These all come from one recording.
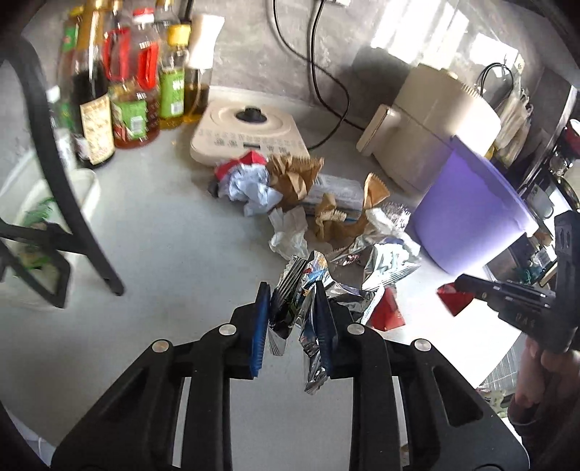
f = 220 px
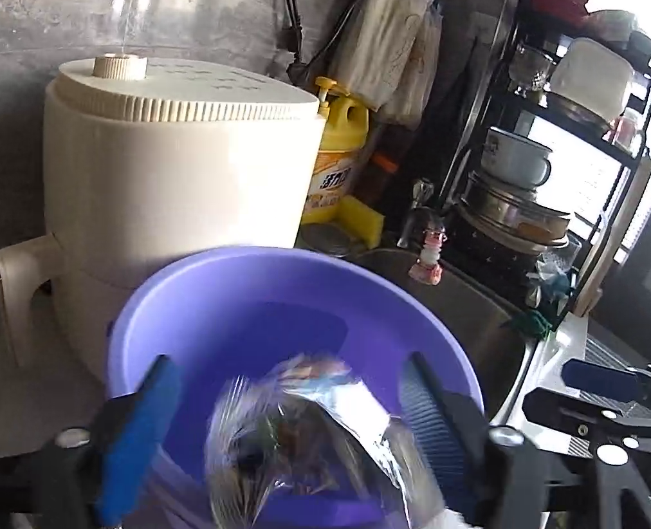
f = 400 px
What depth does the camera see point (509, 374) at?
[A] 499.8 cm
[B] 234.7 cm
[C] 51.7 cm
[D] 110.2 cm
C
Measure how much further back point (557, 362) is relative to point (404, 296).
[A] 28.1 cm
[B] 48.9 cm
A
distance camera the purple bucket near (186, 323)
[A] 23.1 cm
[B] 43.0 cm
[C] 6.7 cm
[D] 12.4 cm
A
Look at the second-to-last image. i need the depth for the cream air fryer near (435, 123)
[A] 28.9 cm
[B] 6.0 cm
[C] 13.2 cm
A
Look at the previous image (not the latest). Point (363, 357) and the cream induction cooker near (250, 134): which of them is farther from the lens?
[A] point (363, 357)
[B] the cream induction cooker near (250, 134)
B
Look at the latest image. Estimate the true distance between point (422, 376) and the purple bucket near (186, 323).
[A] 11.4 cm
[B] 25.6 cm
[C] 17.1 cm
C
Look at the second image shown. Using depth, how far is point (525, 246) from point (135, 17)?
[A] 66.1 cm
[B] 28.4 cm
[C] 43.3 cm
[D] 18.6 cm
A
